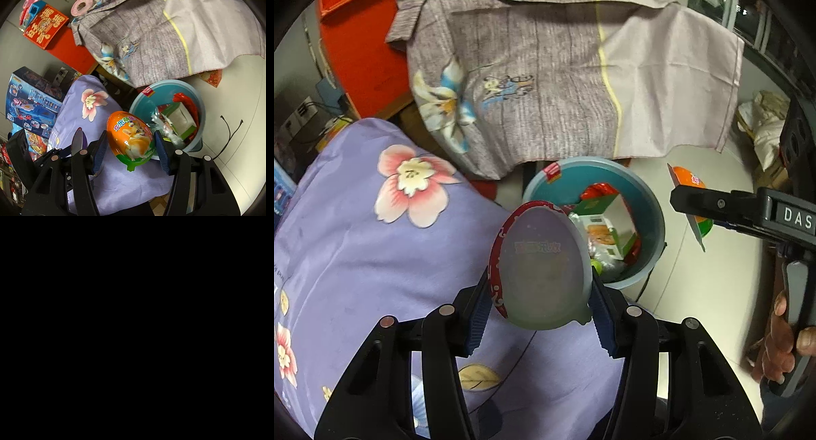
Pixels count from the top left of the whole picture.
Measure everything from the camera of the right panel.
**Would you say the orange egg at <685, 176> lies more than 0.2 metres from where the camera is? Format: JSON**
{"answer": false}

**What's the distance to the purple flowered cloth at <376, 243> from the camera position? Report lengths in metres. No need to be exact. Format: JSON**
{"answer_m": 0.21}

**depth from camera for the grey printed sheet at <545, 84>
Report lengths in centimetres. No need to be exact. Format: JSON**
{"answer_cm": 37}

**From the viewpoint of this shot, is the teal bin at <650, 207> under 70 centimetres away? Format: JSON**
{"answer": true}

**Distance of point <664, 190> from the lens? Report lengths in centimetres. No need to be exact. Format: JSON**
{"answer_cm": 87}

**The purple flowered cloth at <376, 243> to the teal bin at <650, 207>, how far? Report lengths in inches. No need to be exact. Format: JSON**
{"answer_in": 17}

